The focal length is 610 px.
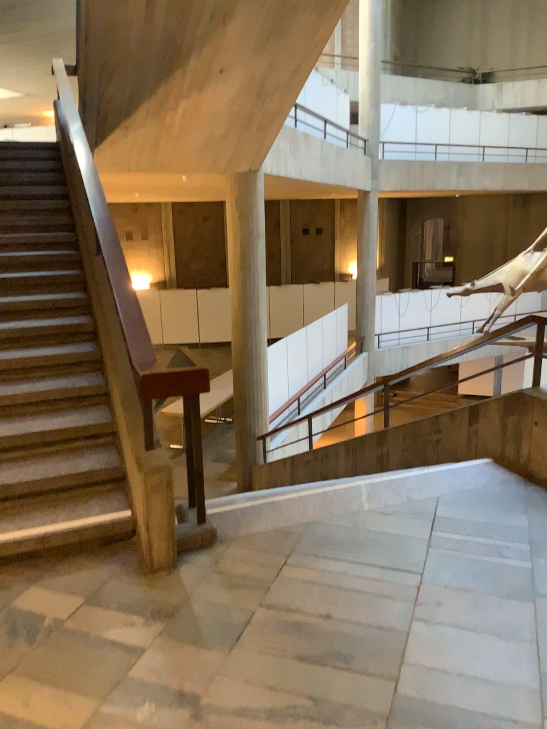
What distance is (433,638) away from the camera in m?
2.26

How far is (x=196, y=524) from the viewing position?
2963mm

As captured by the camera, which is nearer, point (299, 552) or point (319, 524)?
point (299, 552)

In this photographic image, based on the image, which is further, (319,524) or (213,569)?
(319,524)

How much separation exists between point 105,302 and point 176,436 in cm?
89

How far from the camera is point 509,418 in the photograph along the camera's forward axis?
3.76 metres

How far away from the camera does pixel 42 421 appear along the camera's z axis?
3.62 meters

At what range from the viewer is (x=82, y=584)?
2689mm

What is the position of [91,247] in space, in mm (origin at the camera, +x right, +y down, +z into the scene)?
(-1090, -654, 3645)

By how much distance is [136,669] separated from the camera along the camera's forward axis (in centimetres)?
216

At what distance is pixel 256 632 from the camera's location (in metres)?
2.33

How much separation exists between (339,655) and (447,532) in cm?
105

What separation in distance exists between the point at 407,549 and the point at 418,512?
40 cm

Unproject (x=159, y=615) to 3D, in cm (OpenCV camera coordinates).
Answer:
(-46, 105, 245)

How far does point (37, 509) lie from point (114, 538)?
44 cm

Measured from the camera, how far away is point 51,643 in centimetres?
232

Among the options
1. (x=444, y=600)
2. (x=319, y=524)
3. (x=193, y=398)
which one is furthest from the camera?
(x=319, y=524)

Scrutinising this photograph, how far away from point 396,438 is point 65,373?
2.59 m

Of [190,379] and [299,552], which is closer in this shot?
[190,379]

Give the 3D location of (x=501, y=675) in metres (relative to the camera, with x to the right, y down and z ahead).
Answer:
(0.78, 1.09, 2.07)

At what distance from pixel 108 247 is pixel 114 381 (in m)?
0.88

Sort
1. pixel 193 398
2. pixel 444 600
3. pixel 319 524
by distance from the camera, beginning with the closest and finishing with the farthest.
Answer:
pixel 444 600
pixel 193 398
pixel 319 524

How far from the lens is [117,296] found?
341 cm
